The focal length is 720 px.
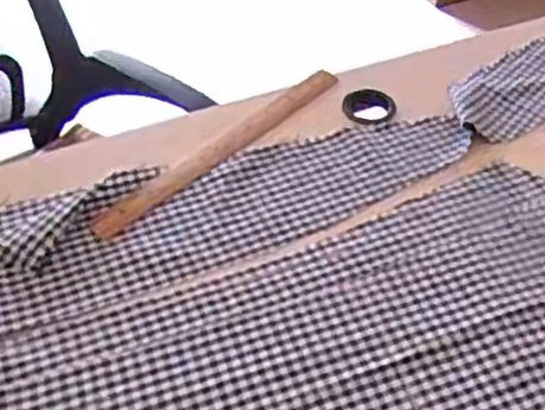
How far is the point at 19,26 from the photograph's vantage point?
1.091 m

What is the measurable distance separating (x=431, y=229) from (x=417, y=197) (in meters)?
0.041

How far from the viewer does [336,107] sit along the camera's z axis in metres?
0.769

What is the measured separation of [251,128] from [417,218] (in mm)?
202

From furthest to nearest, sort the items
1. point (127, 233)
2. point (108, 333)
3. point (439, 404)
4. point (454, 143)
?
point (454, 143), point (127, 233), point (108, 333), point (439, 404)

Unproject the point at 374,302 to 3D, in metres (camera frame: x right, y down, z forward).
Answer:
(0.086, 0.082, 0.601)

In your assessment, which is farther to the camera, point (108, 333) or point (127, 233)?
point (127, 233)

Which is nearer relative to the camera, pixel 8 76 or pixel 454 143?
pixel 454 143

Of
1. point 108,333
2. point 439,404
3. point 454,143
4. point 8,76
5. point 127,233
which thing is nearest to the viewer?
point 439,404

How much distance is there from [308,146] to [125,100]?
49.2 centimetres

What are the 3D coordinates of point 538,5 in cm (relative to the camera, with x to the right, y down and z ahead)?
(87.2, -65.5, 229.2)

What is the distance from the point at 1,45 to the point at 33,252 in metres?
0.594

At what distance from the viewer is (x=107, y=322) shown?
598 mm

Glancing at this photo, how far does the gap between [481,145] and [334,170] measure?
15.7cm

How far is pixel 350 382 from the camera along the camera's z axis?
551 millimetres

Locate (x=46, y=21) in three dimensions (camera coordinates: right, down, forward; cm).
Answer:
(-33.3, -27.1, 108.7)

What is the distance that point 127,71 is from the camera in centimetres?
113.6

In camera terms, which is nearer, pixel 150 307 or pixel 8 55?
pixel 150 307

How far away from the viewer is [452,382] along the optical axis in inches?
21.60

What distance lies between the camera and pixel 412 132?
745mm

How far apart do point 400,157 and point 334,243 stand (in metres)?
0.132

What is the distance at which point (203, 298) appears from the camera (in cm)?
61.3

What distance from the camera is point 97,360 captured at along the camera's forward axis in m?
0.574
